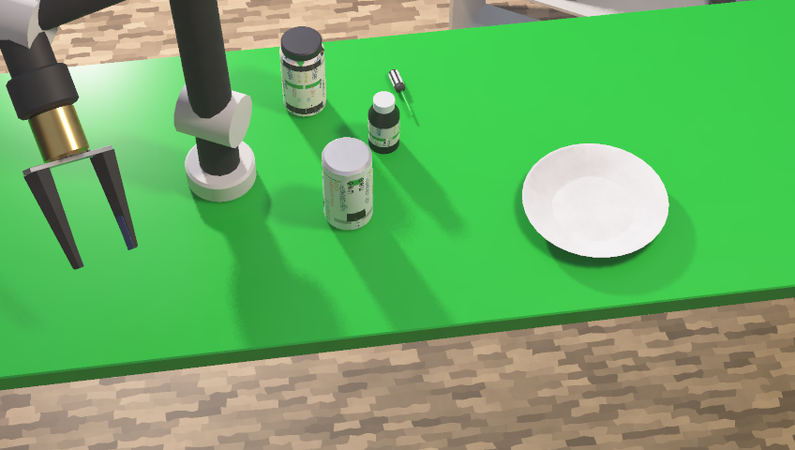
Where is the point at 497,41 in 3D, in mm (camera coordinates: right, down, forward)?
(149, -274, 2215)

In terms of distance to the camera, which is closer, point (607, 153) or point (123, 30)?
point (607, 153)

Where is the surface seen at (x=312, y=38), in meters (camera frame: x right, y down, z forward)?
(-0.117, -0.256, 2.036)

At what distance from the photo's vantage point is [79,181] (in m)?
2.04

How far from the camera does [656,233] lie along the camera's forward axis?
1964 millimetres

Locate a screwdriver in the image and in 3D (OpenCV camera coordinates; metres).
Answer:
(398, 85), at (0.002, -0.201, 2.138)

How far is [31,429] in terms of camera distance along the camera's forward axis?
2.72m

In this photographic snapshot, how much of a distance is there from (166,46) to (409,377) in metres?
1.02

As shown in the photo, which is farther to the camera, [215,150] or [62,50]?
[62,50]

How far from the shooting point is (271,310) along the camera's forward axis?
1.91 meters

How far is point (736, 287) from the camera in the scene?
1.94m

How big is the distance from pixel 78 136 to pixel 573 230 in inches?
26.51

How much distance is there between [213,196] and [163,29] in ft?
4.69

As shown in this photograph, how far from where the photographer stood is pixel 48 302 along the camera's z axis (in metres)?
1.92

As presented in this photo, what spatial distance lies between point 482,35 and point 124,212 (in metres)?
0.69

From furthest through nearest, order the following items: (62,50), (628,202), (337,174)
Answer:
(62,50) > (628,202) > (337,174)

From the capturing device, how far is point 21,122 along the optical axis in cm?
211.0

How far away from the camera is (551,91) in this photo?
2.15 meters

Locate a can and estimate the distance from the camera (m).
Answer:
[347,183], 1.911 m
